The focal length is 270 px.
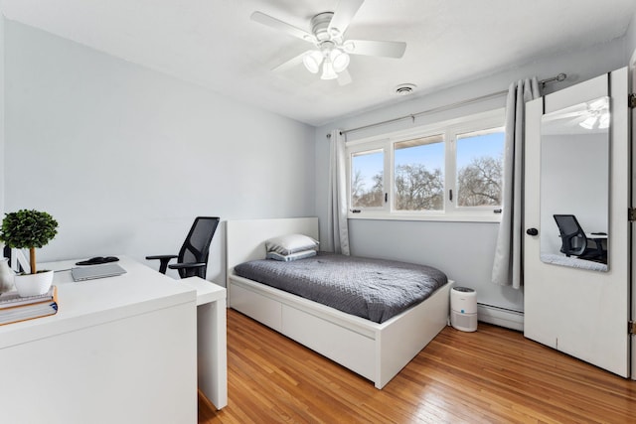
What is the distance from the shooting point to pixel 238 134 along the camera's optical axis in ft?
10.5

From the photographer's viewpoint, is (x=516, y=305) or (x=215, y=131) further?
(x=215, y=131)

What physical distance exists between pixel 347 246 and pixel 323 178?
3.67ft

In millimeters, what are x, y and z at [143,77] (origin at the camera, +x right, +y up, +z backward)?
(-1596, 1227, -2445)

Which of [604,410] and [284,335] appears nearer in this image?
[604,410]

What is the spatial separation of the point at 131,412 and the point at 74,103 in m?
2.27

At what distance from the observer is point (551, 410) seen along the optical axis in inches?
59.1

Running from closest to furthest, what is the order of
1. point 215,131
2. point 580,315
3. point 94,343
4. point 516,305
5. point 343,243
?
1. point 94,343
2. point 580,315
3. point 516,305
4. point 215,131
5. point 343,243

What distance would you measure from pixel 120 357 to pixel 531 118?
3.19m

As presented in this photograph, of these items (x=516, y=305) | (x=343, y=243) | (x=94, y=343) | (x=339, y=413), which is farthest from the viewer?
(x=343, y=243)

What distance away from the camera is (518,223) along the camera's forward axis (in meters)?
2.36

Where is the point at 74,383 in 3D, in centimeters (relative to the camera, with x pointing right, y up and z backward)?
(-88, -62, -97)

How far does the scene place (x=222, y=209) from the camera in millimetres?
3068

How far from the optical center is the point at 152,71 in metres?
2.50

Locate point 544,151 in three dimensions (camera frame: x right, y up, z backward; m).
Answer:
(1.86, 0.50, -2.20)

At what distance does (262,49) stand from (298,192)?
2.09 meters

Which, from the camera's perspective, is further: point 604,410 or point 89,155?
point 89,155

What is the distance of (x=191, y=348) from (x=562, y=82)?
10.9ft

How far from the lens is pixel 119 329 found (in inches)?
41.6

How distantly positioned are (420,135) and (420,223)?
3.39ft

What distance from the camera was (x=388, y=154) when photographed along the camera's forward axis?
3426 mm

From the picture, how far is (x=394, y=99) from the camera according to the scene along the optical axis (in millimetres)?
3174

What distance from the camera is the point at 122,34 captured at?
199cm
